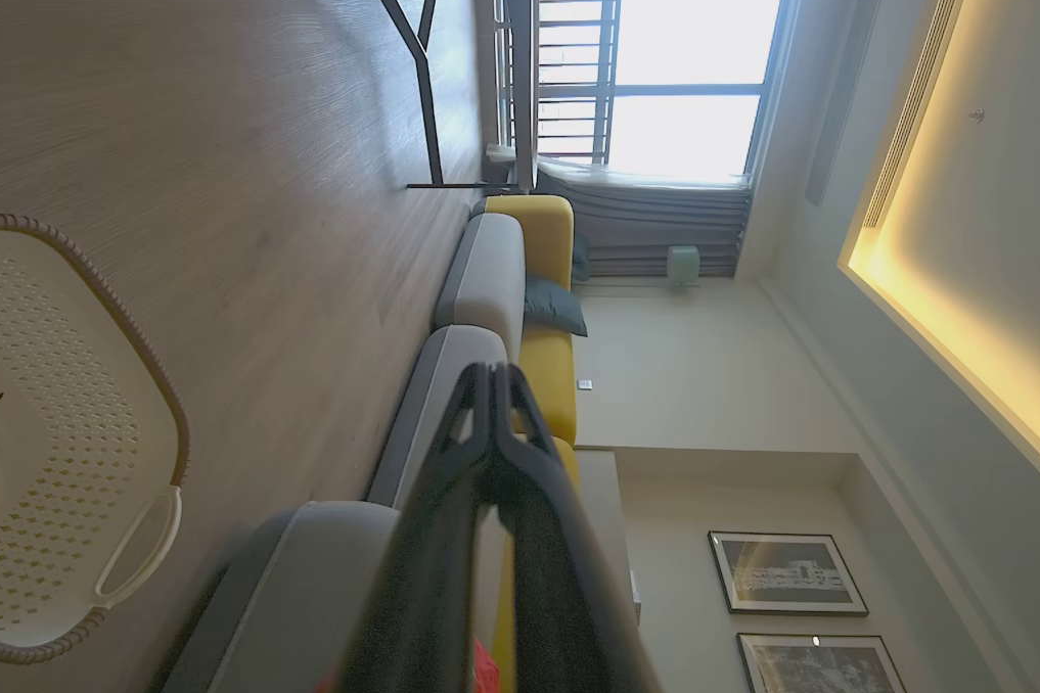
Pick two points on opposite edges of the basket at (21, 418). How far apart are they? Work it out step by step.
Physical size: about 30.4 cm
Opposite edges: (21, 218), (21, 662)
Size in the image = 662 - 218 = 444 px
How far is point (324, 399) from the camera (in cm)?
112.7
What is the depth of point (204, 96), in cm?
72.8
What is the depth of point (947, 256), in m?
2.280
